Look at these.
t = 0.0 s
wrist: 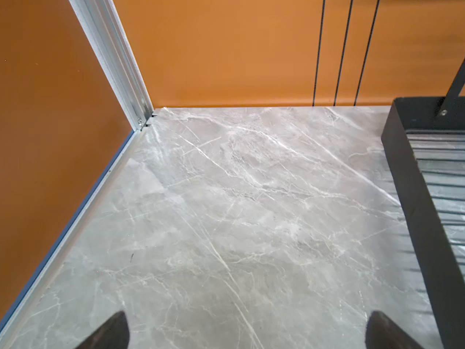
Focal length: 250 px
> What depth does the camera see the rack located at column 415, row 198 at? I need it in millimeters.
209
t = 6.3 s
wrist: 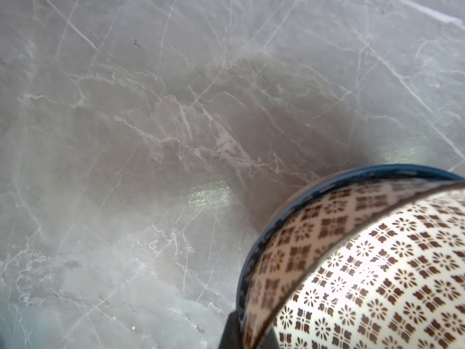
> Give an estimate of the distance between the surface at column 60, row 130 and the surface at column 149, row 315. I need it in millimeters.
134
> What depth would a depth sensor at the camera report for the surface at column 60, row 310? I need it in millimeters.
197
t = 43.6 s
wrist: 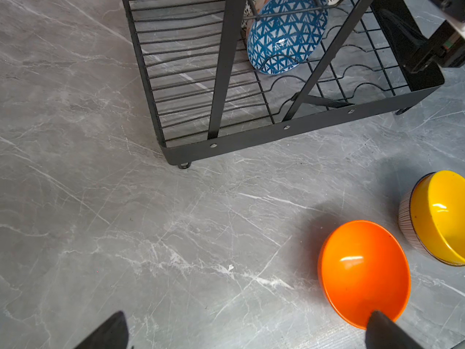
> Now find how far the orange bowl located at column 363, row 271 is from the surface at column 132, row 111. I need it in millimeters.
367
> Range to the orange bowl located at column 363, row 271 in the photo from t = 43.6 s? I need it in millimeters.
304
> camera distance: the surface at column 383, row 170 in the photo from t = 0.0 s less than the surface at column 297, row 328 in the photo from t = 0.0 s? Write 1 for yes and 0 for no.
0
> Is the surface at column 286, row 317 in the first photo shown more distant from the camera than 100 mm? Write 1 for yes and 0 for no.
1
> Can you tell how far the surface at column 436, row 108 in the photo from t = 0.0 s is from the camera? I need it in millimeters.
288
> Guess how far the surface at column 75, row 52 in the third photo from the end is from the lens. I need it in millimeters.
376
